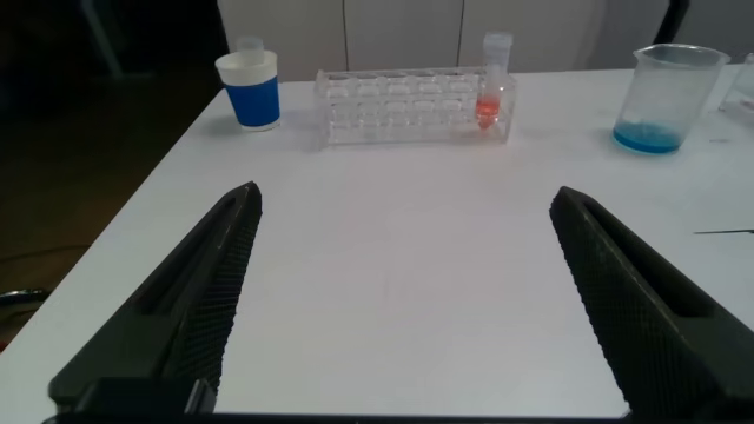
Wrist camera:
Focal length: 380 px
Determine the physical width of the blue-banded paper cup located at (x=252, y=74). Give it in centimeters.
I'd put it at 6.2 centimeters.

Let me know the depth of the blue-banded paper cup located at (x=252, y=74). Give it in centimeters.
About 47.0 centimeters from the camera.

